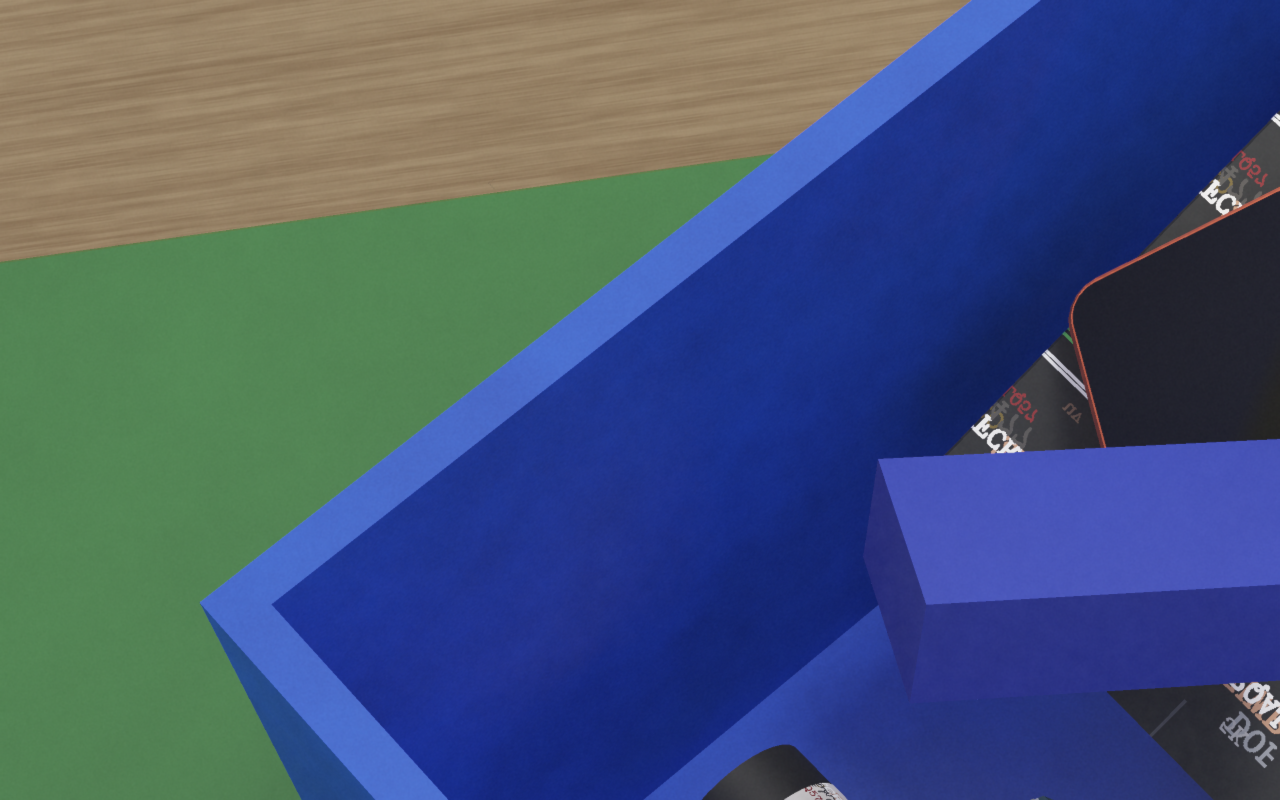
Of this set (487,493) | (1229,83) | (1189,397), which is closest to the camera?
(487,493)

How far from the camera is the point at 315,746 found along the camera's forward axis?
73.5cm

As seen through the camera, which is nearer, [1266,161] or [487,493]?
[487,493]

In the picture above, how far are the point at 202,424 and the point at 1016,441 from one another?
277mm

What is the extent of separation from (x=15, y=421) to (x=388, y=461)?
0.309 metres

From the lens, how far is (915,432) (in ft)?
2.954

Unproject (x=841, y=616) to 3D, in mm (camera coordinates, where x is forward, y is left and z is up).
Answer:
(948, -55, -59)

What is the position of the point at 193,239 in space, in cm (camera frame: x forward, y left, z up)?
(105.4, 13.6, 4.9)

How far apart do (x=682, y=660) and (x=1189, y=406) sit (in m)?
0.157

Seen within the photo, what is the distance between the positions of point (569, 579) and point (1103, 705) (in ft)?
0.613

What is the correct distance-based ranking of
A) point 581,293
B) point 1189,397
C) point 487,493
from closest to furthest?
point 487,493 < point 1189,397 < point 581,293

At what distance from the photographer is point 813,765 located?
0.906m

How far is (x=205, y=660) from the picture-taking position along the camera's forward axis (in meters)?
0.981

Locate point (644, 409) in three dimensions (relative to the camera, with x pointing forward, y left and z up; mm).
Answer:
(791, -1, -2)

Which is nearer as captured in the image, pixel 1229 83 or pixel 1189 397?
pixel 1189 397

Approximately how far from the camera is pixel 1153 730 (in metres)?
0.831

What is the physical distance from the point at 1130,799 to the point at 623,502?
19.1 centimetres

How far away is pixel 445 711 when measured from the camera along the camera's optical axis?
0.824m

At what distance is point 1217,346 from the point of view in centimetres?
81.9

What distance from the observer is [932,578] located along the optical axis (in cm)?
74.7

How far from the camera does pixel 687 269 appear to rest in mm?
765

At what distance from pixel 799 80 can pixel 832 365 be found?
750 millimetres

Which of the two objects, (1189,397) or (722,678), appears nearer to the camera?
(1189,397)
